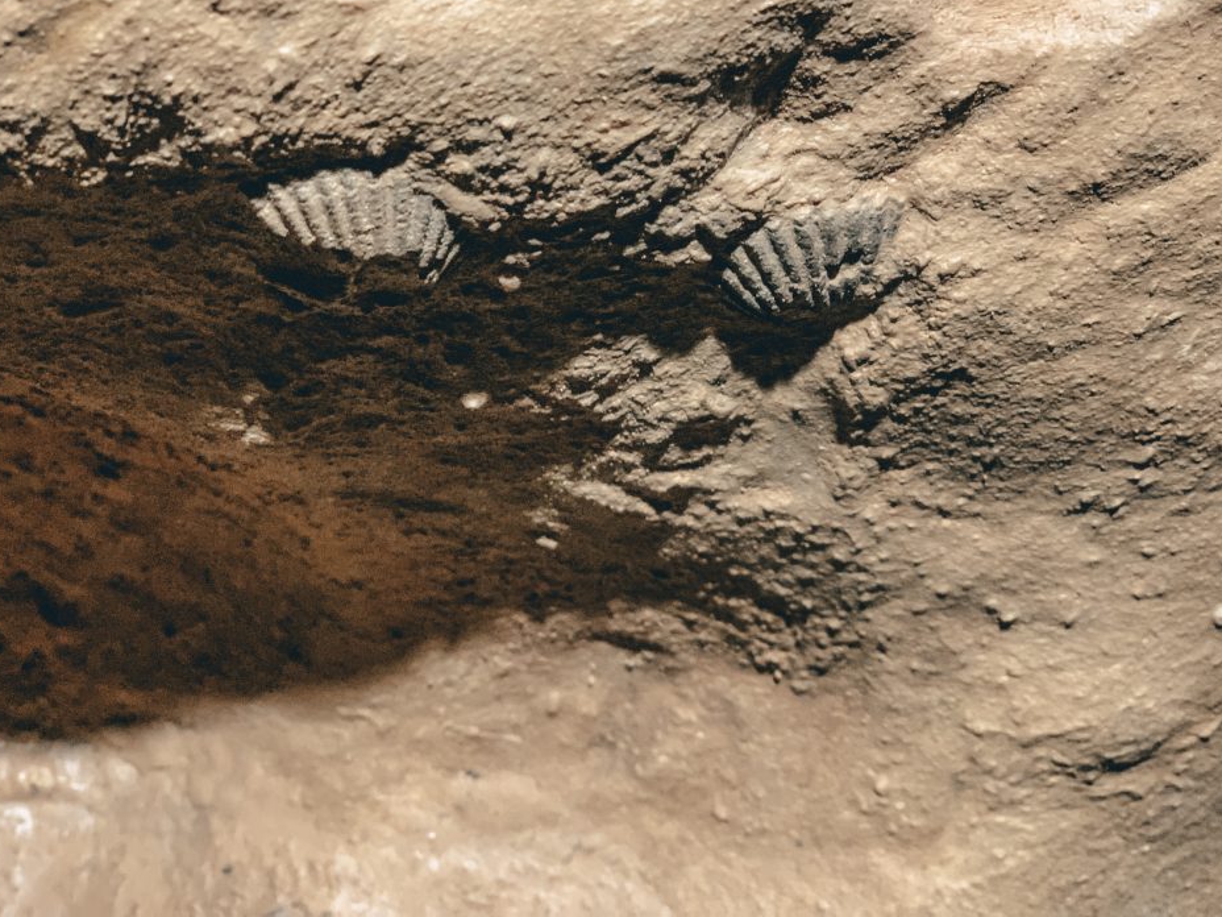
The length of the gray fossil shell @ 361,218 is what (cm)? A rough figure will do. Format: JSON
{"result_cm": 5}
